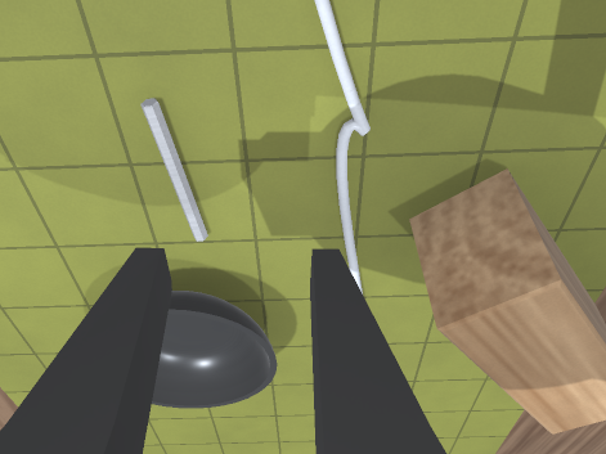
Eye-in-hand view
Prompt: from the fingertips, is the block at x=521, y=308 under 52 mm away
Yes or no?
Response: No

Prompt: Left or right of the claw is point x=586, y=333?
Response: I'd say right.

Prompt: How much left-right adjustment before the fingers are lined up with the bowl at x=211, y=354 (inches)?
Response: 1.0 in to the left, roughly.

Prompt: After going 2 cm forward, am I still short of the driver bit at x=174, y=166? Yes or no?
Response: Yes

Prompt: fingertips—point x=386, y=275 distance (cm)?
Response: Distance is 10.5 cm.

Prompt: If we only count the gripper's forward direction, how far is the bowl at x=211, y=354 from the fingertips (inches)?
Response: 2.0 in from the fingertips.

